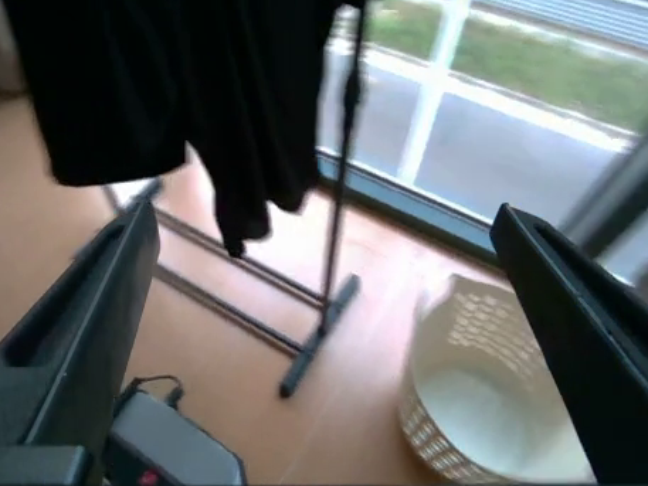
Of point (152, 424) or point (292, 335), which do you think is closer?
point (152, 424)

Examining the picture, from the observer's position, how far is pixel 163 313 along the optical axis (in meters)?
1.236

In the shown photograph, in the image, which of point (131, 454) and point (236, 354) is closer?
point (131, 454)

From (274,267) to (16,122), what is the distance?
1.169 m

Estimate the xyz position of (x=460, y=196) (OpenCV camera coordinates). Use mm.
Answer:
(412, -143, 1452)

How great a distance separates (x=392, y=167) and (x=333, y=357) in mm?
650

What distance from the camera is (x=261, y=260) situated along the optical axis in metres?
1.346

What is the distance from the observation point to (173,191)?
1454mm

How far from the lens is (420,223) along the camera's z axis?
143.2 cm

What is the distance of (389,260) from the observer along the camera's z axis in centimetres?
137.3

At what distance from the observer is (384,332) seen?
1.248 m

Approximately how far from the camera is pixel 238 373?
1160 mm

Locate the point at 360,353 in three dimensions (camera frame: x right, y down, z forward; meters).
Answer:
(0.090, 0.291, 1.211)

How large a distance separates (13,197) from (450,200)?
4.645ft

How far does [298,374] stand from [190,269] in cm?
44.8

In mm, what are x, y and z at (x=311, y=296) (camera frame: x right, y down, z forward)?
(-43, 151, 1277)

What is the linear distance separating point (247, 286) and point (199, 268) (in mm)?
156

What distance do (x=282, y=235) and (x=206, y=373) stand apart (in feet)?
1.518

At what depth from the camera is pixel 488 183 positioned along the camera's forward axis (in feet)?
4.501

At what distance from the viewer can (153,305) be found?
1.256 meters
